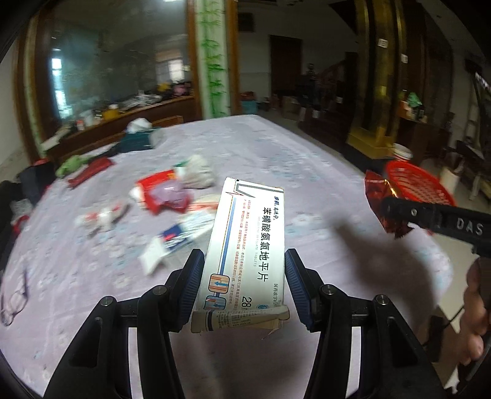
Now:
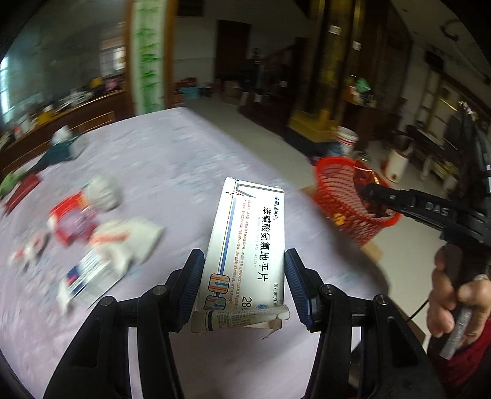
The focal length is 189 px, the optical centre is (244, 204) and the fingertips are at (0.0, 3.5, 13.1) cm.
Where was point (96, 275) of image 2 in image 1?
[202, 234]
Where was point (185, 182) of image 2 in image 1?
[278, 172]
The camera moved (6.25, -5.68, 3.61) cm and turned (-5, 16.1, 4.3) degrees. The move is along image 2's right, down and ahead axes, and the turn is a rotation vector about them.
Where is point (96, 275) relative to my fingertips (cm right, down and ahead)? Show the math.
Match in image 1: (202, 234)
Lens distortion: too large to triangulate
Depth ≈ 14.3 cm
Right of the camera ≈ -15.7 cm
Down from the camera ≈ 7.6 cm
Offset = (right, down, depth) − fingertips = (-15.7, 7.6, 14.3) − (0.0, 3.5, 13.1) = (-15.7, 4.1, 1.2) cm
Would the fingertips close on that exact spot? no
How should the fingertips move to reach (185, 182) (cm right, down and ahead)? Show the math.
Match in image 1: (278, 172)
Lens distortion: too large to triangulate
Depth ≈ 32.3 cm
Right of the camera ≈ -10.5 cm
Down from the camera ≈ -3.8 cm
Offset = (right, down, depth) − fingertips = (-10.5, -3.8, 32.3) − (0.0, 3.5, 13.1) = (-10.5, -7.3, 19.2) cm
Would the fingertips close on that exact spot? no
